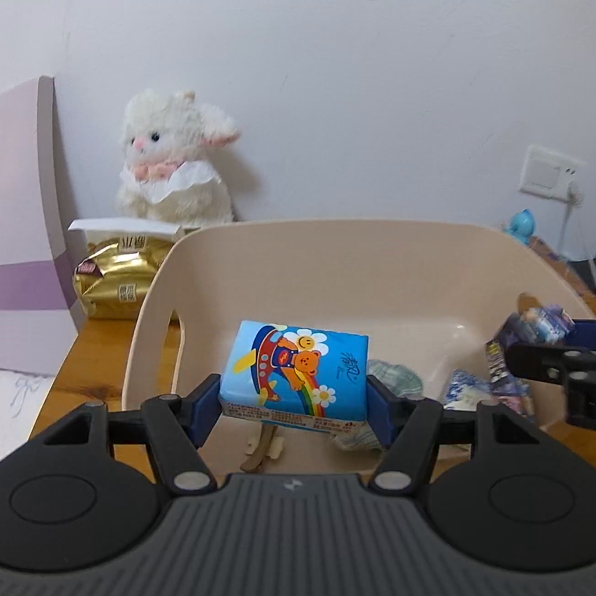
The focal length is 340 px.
If the beige plastic basket at (428, 292) were pushed sideways toward the image's nearest edge, would it go left or right?
right
Setting something down next to the white plush lamb but not between the white plush lamb and the blue cartoon tissue pack, which side of the white plush lamb should it go, right or left?
left
If the white plush lamb were shoved straight away from the blue cartoon tissue pack, which way would it slide in the camera's view, left or right?
left
